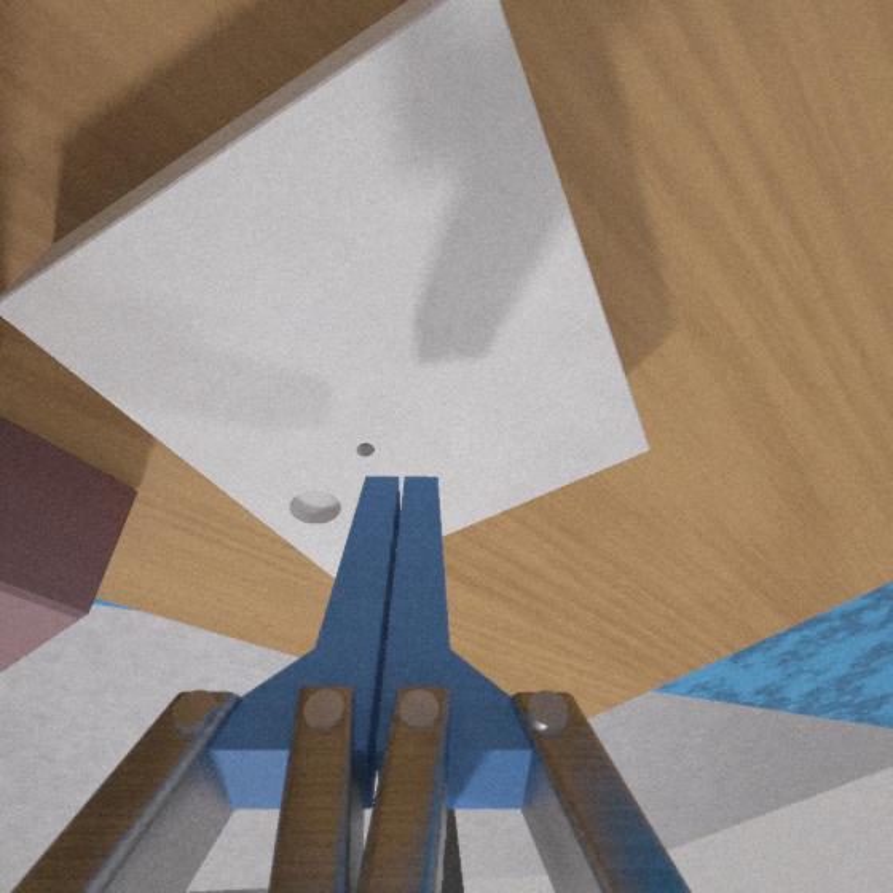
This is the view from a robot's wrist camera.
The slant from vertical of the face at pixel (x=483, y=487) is 90 deg.
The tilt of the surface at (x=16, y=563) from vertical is 0 deg.
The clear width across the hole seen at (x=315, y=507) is 1.4 cm.
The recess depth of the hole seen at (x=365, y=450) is 0.4 cm.
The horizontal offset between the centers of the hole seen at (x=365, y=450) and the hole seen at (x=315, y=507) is 2.6 cm.
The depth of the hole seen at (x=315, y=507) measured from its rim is 0.4 cm.
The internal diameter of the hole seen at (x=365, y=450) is 0.5 cm.
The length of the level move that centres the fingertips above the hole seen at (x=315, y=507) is 4.0 cm.
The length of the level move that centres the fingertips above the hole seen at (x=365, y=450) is 1.4 cm.
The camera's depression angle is 47 deg.
